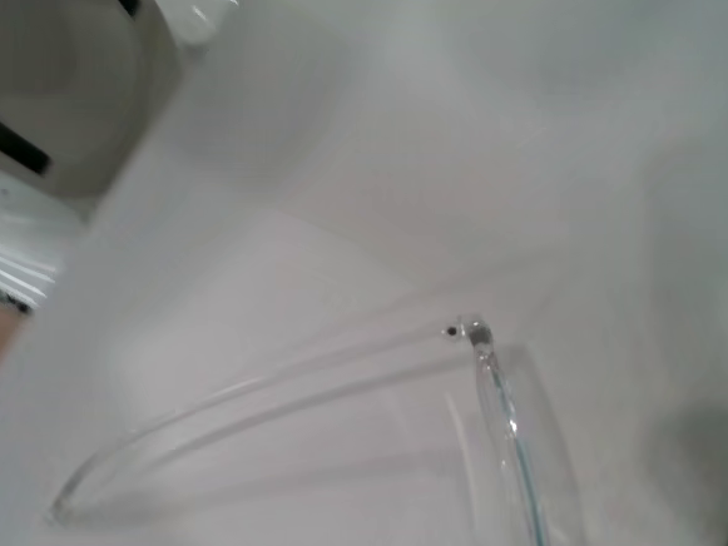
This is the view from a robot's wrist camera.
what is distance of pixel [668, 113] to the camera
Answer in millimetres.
245

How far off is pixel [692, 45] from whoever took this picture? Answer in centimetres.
24.8

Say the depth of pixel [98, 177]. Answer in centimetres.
65.7

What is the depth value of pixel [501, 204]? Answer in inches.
9.6

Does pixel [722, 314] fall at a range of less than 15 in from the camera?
Yep.

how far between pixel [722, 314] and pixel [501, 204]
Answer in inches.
2.9

